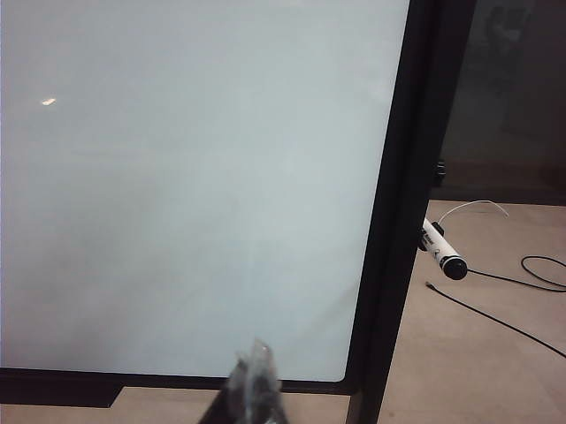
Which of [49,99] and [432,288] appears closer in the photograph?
[49,99]

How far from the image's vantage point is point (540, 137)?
2.40 meters

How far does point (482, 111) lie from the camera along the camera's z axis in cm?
229.4

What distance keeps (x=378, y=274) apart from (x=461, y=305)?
1.46 m

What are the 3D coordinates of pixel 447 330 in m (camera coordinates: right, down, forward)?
(0.577, 0.437, 1.468)

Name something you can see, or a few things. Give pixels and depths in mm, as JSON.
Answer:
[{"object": "pen", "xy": [442, 252], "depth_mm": 275}]

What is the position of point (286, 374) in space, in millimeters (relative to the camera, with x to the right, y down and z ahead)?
(-1, 154, 380)

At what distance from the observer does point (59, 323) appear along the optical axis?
35.0cm

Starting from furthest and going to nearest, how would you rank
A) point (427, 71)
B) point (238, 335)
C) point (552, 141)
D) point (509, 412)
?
point (552, 141), point (509, 412), point (238, 335), point (427, 71)

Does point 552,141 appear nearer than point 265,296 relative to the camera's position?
No

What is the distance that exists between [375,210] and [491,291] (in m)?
1.66

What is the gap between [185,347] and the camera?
36.3 cm

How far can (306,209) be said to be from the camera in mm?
308

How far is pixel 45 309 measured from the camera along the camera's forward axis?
1.127 ft

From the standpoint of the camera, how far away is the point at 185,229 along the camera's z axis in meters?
0.31

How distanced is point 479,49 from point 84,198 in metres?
2.34

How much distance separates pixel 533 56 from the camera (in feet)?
7.17

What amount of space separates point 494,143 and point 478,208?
1.324 ft
